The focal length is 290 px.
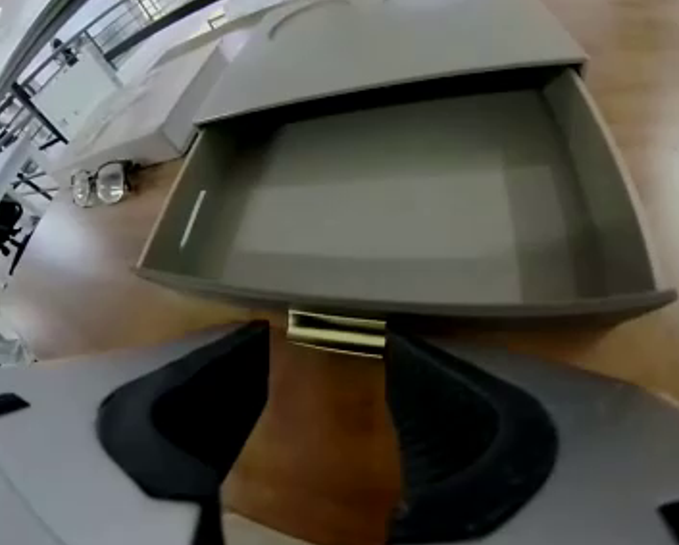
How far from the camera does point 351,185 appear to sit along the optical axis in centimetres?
16.7

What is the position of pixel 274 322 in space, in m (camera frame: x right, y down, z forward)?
(-0.033, 0.026, 0.149)

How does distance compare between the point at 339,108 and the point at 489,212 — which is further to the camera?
the point at 339,108

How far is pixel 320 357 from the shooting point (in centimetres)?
14.6

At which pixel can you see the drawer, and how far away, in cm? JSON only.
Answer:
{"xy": [401, 210], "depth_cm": 15.2}

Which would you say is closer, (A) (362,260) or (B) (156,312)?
(A) (362,260)

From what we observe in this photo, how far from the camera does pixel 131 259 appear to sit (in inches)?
8.58

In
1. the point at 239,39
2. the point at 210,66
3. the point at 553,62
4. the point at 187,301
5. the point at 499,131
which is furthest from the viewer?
the point at 239,39

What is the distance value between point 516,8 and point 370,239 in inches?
6.96

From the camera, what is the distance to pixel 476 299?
127 mm

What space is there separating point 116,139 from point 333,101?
24.6 centimetres

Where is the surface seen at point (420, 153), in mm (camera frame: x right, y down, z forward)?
(49, -69, 158)

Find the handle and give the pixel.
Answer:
(337, 332)

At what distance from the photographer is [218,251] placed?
185 millimetres

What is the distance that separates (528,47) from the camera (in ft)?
0.350

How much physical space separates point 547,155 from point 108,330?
32.1 cm

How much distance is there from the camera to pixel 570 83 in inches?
4.15

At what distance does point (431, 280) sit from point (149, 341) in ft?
0.599

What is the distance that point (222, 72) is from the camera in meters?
0.278
